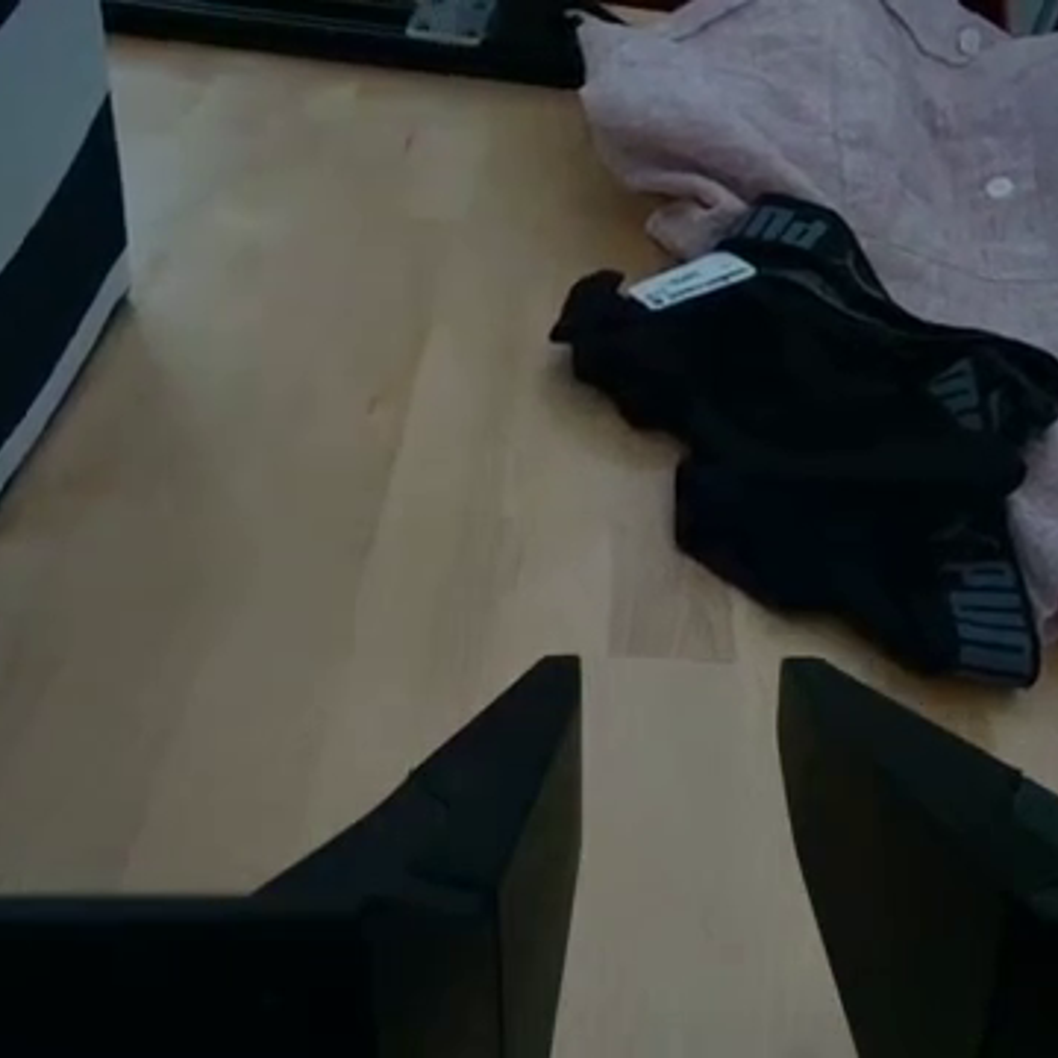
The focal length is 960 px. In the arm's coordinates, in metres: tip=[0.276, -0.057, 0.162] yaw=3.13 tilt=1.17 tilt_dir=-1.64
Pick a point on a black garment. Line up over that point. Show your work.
Black garment: pixel (856, 442)
Going straight down, the gripper lands: below the image
Gap right in the image ≈ 0.101 m
Gap up in the image ≈ 0.212 m
Image right, in the arm's axes = (cos(yaw), sin(yaw)) = (cos(3.13), sin(3.13)) = (-1.000, 0.012)
Image up, in the arm's axes = (-sin(yaw), cos(yaw)) = (-0.012, -1.000)
Move = gap right × image right + gap up × image up = 0.101 × (-1.000, 0.012) + 0.212 × (-0.012, -1.000) = (-0.104, -0.211) m
Goal = tip + move = (0.276, -0.057) + (-0.104, -0.211) = (0.172, -0.268) m
Distance to move = √((-0.104)² + (-0.211)²) = 0.235 m
Lined up before the move (within 0.02 m)? 0.235 ≥ 0.02, so no
